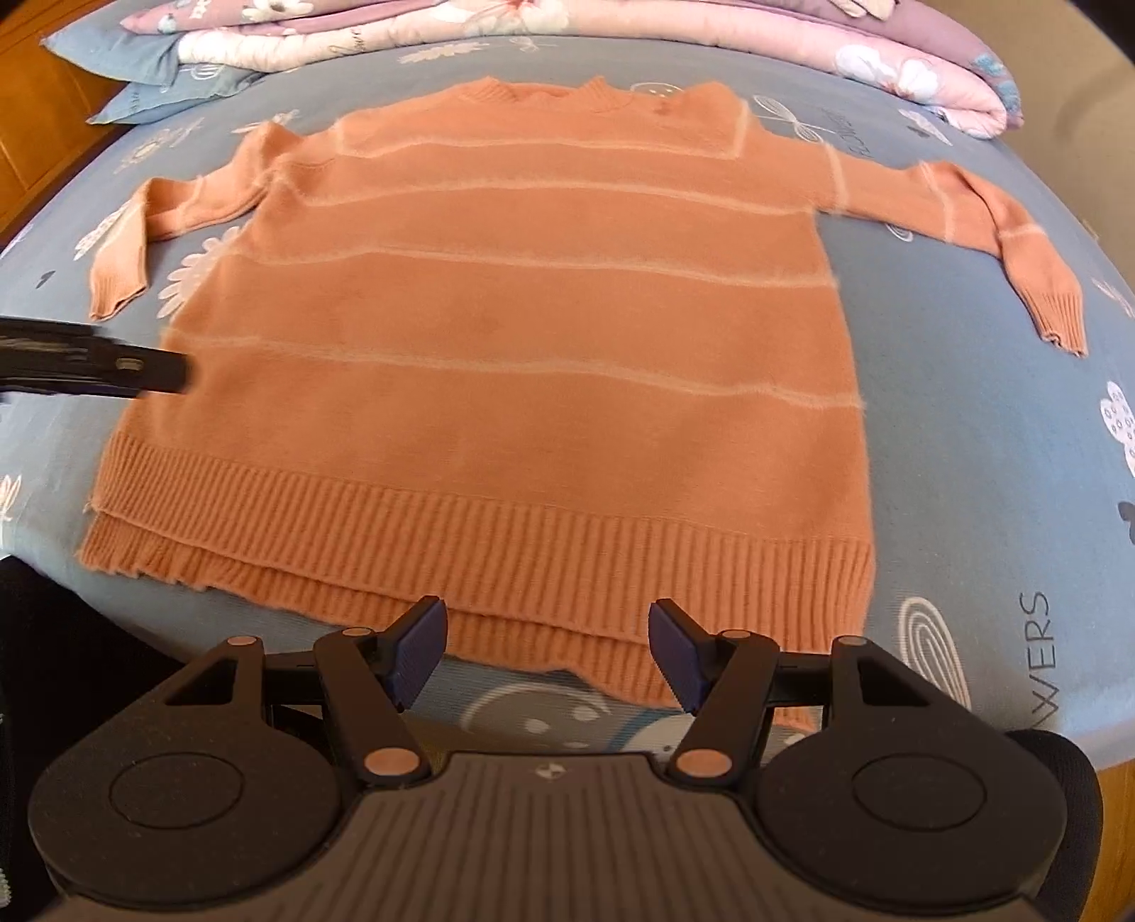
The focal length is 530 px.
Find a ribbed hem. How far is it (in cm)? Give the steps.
Pixel: (541, 587)
Edge pixels: (463, 657), (485, 498)
Apparent span = √((485 − 463)² + (657 − 498)²) = 161 px
True span ≈ 7.0 cm
Depth = focal length × true span ÷ apparent span = 530 × 7.0 ÷ 161 = 23.0 cm
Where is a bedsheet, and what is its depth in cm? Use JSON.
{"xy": [999, 440], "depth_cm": 24.6}
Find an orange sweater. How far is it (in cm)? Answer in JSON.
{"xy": [522, 353], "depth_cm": 27.0}
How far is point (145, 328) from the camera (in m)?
0.323
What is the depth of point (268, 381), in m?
0.269
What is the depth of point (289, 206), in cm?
35.6
